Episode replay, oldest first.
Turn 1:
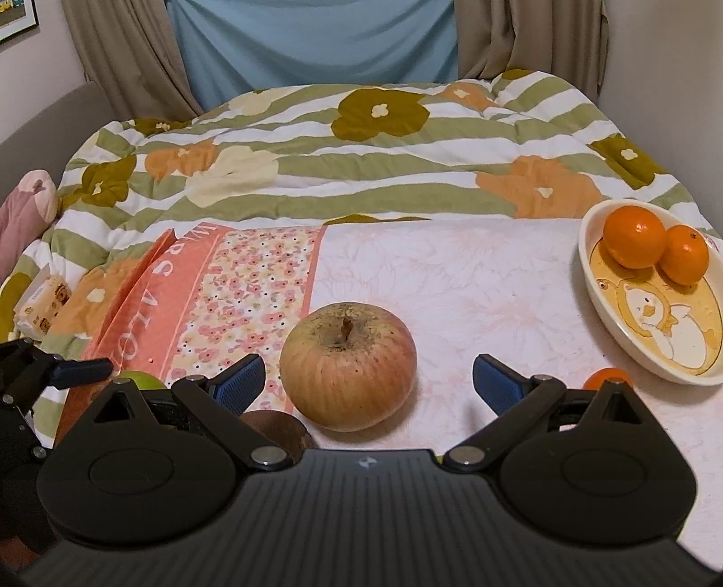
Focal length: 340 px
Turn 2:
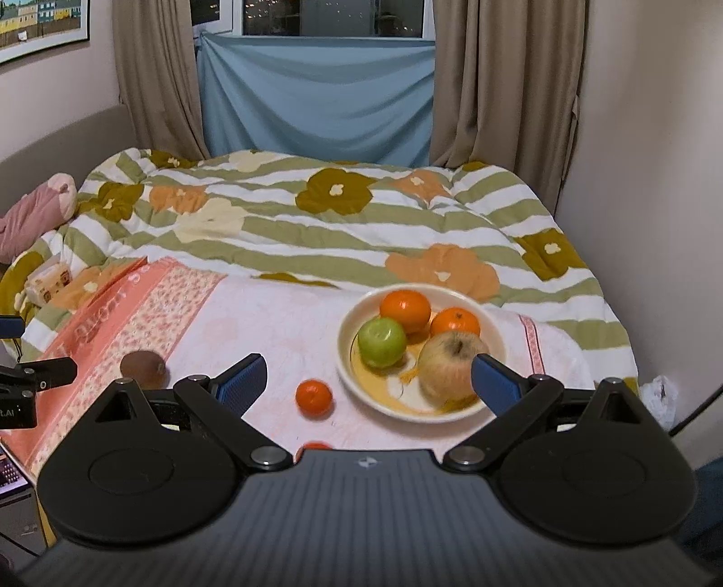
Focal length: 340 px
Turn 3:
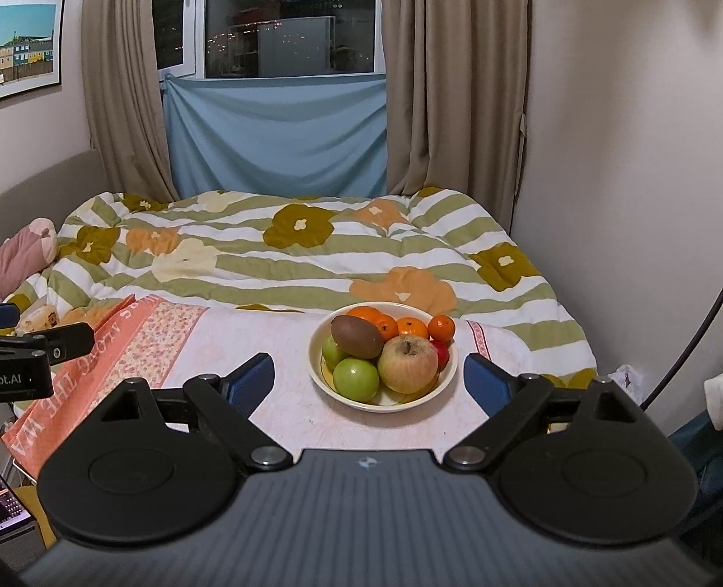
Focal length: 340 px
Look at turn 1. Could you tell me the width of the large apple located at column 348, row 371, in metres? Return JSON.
{"answer_m": 0.070}
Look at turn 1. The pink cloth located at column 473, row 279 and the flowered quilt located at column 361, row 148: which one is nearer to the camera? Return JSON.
{"answer": "pink cloth"}
